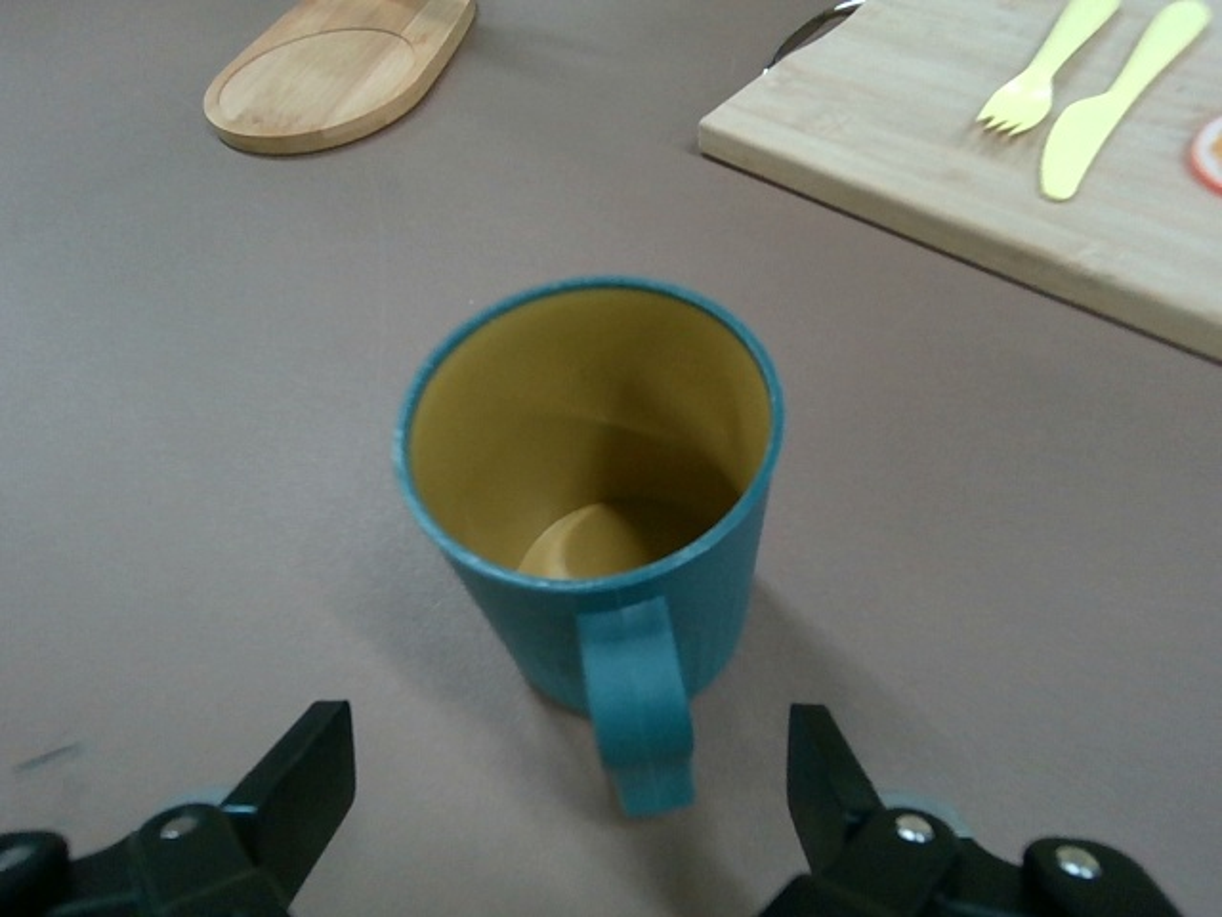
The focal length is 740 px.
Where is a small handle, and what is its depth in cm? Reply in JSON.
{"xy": [631, 658], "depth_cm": 13.7}
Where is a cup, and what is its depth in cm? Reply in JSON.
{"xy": [587, 438], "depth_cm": 22.3}
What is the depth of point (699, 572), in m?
0.15
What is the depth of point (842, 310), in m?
0.30
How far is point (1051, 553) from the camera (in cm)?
23.0
